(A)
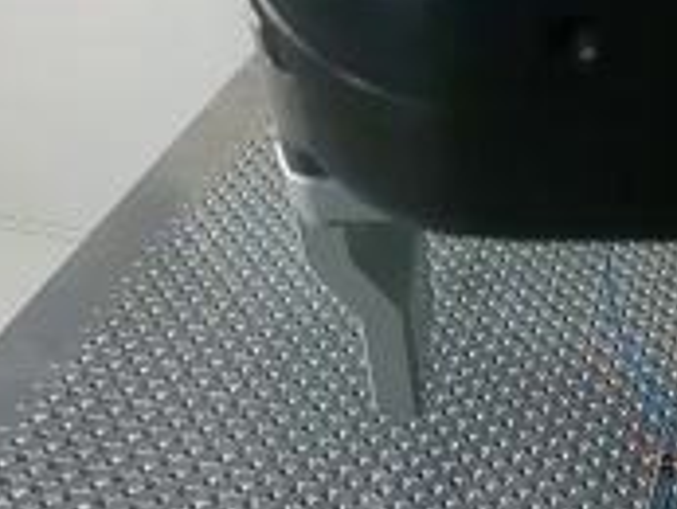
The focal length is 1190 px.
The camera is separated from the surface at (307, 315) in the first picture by 0.854 metres.
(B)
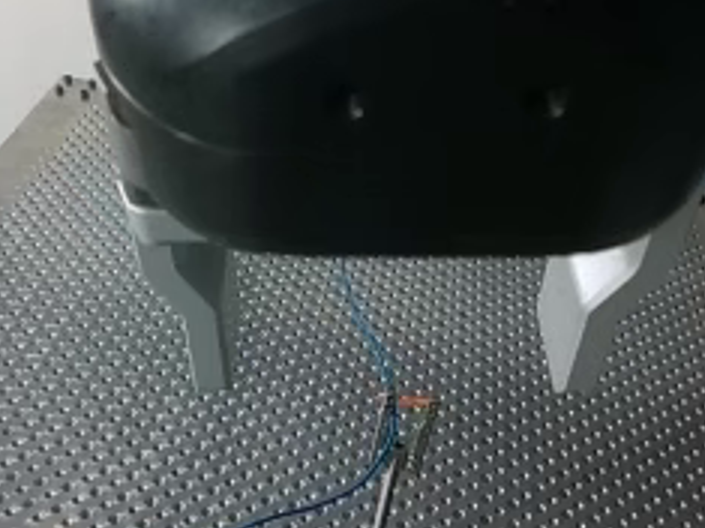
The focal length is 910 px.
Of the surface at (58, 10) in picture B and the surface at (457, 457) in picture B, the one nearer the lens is the surface at (457, 457) in picture B.
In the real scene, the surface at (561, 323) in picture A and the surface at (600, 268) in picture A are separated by 0.080 metres, point to point.
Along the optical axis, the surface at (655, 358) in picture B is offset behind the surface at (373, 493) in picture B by 0.173 metres.
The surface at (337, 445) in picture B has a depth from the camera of 0.700 metres.
